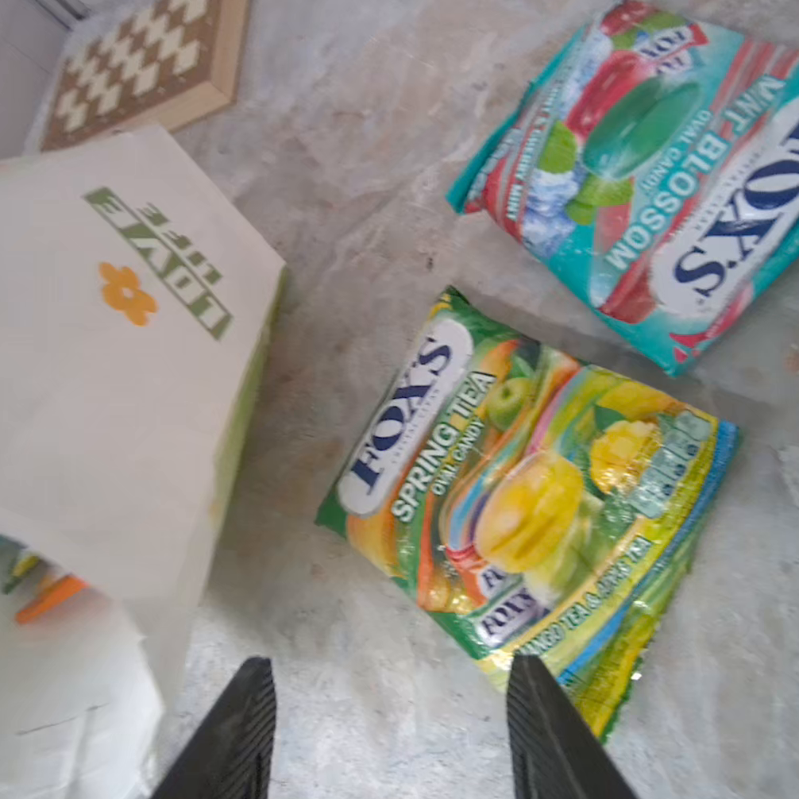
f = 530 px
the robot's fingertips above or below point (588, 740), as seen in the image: above
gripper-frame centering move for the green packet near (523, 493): 60 millimetres right, 53 millimetres down
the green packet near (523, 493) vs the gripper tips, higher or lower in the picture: higher
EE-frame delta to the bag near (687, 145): 128 millimetres right, 70 millimetres up, 177 millimetres forward
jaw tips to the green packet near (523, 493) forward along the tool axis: 119 millimetres
